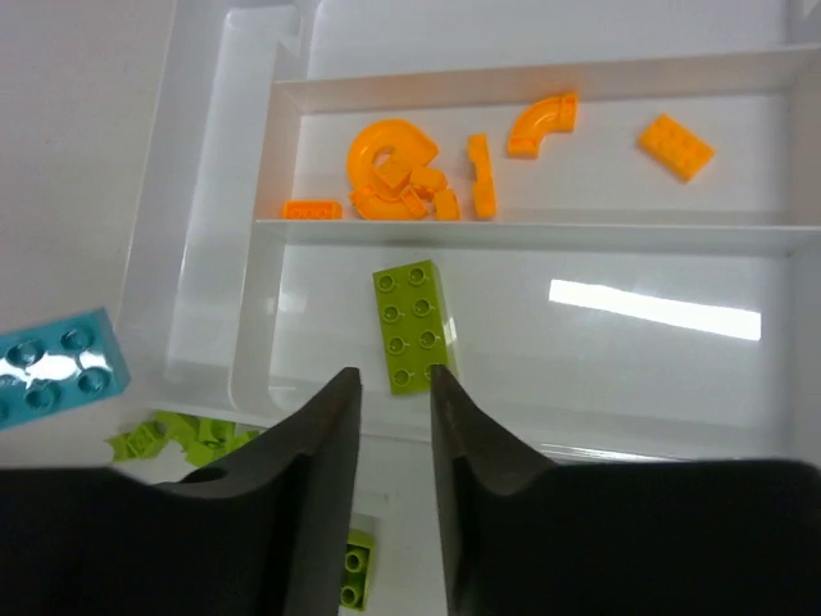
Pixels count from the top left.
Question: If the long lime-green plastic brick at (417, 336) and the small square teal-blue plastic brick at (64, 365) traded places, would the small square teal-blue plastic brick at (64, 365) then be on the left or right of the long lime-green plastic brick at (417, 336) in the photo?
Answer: right

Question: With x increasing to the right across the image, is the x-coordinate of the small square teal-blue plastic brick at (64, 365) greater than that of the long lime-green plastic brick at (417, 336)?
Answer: no

